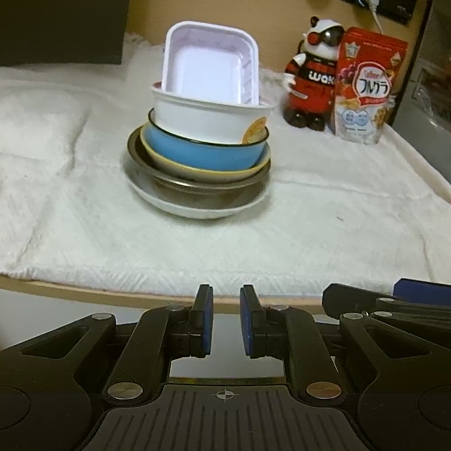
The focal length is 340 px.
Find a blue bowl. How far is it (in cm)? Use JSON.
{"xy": [191, 153], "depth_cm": 34.8}
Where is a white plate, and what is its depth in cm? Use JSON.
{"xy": [186, 205], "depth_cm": 36.7}
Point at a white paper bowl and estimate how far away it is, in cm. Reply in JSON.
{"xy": [214, 122], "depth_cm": 33.9}
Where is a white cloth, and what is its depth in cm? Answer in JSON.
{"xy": [6, 161], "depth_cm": 39.0}
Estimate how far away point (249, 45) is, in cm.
40.4
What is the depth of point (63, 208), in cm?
35.2
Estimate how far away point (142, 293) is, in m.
0.303
